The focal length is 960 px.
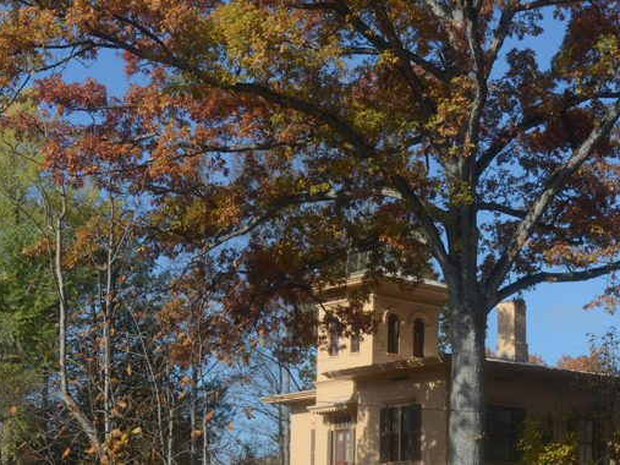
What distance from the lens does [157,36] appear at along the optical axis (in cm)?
1749

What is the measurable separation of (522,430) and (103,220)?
1340 centimetres

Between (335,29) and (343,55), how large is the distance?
94 centimetres

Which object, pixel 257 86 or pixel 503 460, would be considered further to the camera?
pixel 503 460

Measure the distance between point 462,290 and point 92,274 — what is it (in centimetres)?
1942

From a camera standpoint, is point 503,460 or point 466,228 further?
point 503,460

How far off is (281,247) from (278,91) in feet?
13.7

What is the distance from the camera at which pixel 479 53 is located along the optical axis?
17.9 meters

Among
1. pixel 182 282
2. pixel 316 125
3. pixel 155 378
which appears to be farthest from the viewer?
pixel 316 125

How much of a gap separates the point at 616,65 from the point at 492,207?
13.8 feet

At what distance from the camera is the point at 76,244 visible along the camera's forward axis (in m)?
18.4

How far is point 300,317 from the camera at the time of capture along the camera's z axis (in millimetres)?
23193

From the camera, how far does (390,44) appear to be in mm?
18902

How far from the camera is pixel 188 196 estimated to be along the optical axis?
1999 cm

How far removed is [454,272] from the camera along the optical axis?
19119 mm

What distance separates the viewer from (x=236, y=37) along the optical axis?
16409 mm

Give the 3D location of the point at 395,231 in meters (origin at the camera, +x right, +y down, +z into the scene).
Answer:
(1.77, -0.01, 19.79)

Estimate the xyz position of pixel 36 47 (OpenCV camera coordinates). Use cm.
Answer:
(-481, -325, 1688)

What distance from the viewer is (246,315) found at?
21.1 metres

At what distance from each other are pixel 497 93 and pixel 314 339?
24.0 feet

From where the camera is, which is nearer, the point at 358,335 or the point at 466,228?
the point at 466,228

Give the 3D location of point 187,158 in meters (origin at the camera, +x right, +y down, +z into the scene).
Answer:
(-2.51, -1.52, 19.69)

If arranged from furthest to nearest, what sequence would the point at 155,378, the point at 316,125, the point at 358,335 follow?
1. the point at 358,335
2. the point at 316,125
3. the point at 155,378
